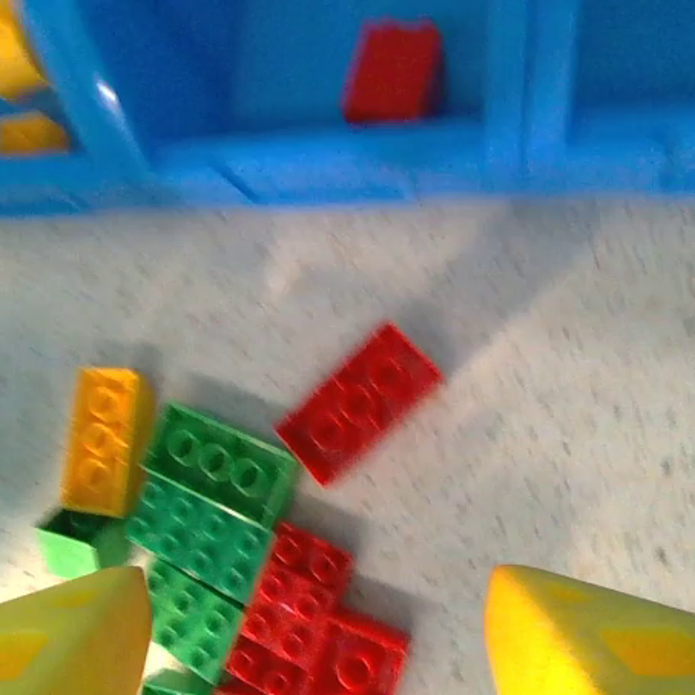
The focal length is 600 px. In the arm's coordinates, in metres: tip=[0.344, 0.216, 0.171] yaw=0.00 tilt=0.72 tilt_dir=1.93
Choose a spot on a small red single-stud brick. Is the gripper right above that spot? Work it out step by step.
Small red single-stud brick: pixel (395, 80)
Going straight down, the gripper lands at: (432, 538)
Gap right in the picture ≈ -0.001 m
Gap up in the picture ≈ 0.174 m
Picture right, in the arm's axes = (cos(yaw), sin(yaw)) = (cos(0.00), sin(0.00)) = (1.000, 0.000)
Picture up, in the arm's axes = (-sin(yaw), cos(yaw)) = (0.000, 1.000)
Move = gap right × picture right + gap up × picture up = -0.001 × (1.000, 0.000) + 0.174 × (0.000, 1.000) = (-0.001, 0.174) m
Target = tip + move = (0.344, 0.216) + (-0.001, 0.174) = (0.343, 0.390) m
Length of the move = √((-0.001)² + 0.174²) = 0.174 m
Lined up (within 0.02 m)? 0.174 ≥ 0.02, so no
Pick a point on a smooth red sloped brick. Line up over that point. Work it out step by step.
Smooth red sloped brick: pixel (388, 375)
Going straight down, the gripper lands at: (432, 538)
Gap right in the picture ≈ -0.011 m
Gap up in the picture ≈ 0.063 m
Picture right, in the arm's axes = (cos(yaw), sin(yaw)) = (cos(0.00), sin(0.00)) = (1.000, 0.000)
Picture up, in the arm's axes = (-sin(yaw), cos(yaw)) = (0.000, 1.000)
Move = gap right × picture right + gap up × picture up = -0.011 × (1.000, 0.000) + 0.063 × (0.000, 1.000) = (-0.011, 0.063) m
Target = tip + move = (0.344, 0.216) + (-0.011, 0.063) = (0.333, 0.279) m
Length of the move = √((-0.011)² + 0.063²) = 0.064 m
Lined up before moving (within 0.02 m)? 0.064 ≥ 0.02, so no
